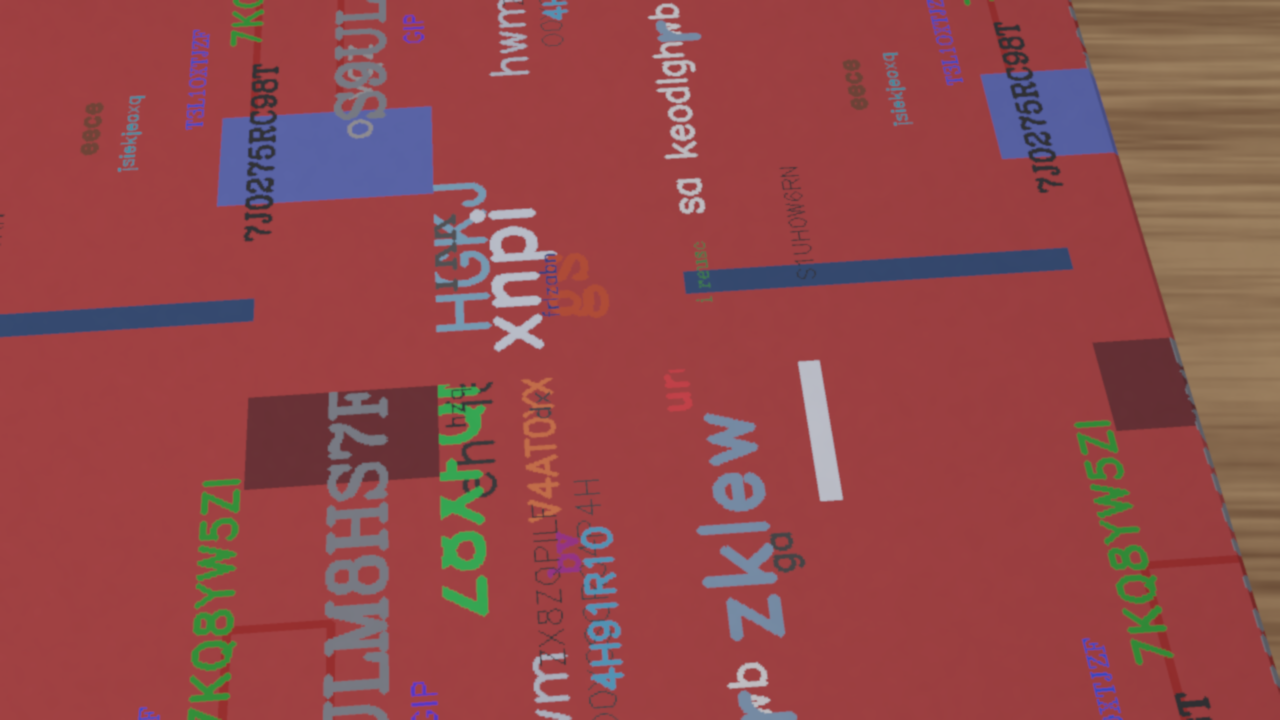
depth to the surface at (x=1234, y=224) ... 12 in
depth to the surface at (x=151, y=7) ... 10 in
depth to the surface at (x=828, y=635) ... 8 in
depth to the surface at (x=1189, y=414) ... 9 in
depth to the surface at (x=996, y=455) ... 9 in
